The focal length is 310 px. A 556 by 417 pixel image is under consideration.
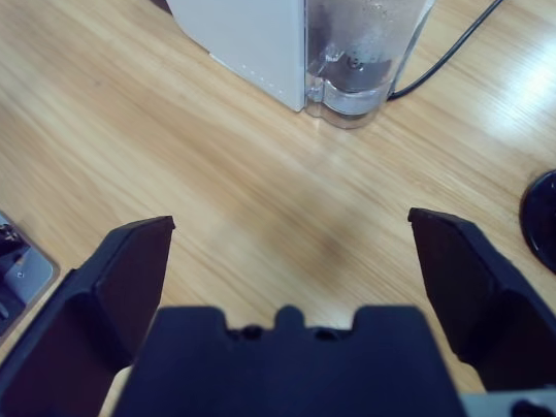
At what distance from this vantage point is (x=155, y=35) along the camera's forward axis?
1.231ft

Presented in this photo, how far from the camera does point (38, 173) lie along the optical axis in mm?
333

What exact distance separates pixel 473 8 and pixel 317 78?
0.232m

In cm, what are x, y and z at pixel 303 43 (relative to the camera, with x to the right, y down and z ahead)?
(2.0, -12.8, 24.9)

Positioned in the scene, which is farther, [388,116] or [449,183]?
[388,116]

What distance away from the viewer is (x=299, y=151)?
31.9 cm

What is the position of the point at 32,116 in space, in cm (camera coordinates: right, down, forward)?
(-27.4, -10.3, 35.6)

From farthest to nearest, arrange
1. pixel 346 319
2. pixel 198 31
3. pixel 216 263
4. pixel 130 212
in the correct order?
pixel 198 31 > pixel 130 212 > pixel 216 263 > pixel 346 319

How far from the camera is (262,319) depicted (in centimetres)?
27.3

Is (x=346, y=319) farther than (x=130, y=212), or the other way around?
(x=130, y=212)

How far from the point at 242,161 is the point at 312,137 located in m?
0.075

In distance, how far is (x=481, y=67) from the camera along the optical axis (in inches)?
13.02

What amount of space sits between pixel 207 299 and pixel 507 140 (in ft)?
1.093

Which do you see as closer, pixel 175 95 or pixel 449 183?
pixel 449 183

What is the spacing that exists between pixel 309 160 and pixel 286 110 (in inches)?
2.44

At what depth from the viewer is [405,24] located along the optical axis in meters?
0.208

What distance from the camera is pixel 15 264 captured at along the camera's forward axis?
295 mm

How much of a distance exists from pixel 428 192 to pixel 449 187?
2.1 cm

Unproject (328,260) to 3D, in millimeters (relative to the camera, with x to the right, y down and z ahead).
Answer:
(47, 49, 283)

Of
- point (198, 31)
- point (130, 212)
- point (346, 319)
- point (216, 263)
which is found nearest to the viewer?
point (346, 319)

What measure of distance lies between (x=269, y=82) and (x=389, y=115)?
12.7cm

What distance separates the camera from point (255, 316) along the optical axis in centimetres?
27.4

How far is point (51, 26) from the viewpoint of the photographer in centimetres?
39.3
